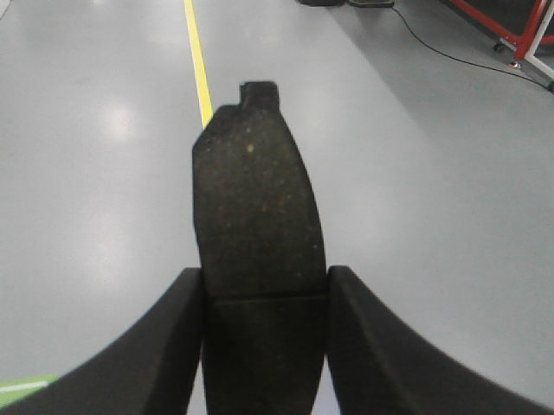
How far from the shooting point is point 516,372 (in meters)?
1.166

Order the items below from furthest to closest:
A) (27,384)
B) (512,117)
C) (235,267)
(512,117)
(27,384)
(235,267)

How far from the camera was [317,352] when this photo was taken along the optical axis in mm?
120

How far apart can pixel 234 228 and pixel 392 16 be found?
11.493 feet

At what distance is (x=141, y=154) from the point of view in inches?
69.73

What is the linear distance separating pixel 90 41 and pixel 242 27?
38.26 inches

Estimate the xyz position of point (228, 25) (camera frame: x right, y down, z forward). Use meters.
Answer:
(-0.251, -1.110, 2.896)

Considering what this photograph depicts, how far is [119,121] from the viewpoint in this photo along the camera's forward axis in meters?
1.943

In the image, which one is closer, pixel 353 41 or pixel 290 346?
pixel 290 346

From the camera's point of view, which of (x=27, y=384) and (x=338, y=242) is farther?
(x=338, y=242)

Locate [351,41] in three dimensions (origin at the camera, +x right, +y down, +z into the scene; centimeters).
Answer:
(56.3, -98.4, 283.6)

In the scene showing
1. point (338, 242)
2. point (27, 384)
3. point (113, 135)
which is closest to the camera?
point (27, 384)

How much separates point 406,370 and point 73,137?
197.6cm

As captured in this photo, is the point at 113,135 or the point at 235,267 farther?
the point at 113,135

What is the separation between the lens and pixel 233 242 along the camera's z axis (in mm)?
118

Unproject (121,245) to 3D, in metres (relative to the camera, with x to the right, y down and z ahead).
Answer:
(-0.473, 0.187, 1.400)

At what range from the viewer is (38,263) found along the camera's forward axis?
52.67 inches

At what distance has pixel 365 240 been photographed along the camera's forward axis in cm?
148.9

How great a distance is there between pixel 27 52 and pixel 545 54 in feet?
10.618

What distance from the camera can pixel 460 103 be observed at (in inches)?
90.26

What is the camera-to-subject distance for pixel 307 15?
3139mm

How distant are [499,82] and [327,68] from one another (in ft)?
3.300

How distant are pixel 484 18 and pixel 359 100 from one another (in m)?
1.393
